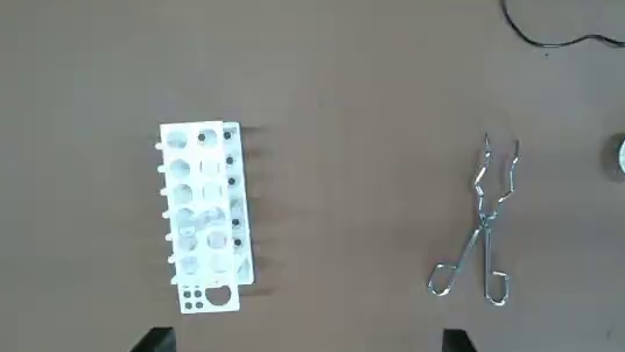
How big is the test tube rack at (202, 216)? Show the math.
Actual span ~ 21.9 cm
Edges: (197, 123), (216, 312)
Span in pixels = sqrt((216 - 197)**2 + (312 - 123)**2) = 190 px
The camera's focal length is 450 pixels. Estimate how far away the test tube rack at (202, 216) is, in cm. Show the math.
Depth = focal length * actual span / span in pixels = 450 * 21.9 / 190 = 51.9 cm
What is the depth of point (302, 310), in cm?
63.0
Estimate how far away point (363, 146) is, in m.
0.599
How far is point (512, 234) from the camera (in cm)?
61.6
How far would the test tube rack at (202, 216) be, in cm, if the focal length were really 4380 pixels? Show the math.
Depth = focal length * actual span / span in pixels = 4380 * 21.9 / 190 = 504.9 cm
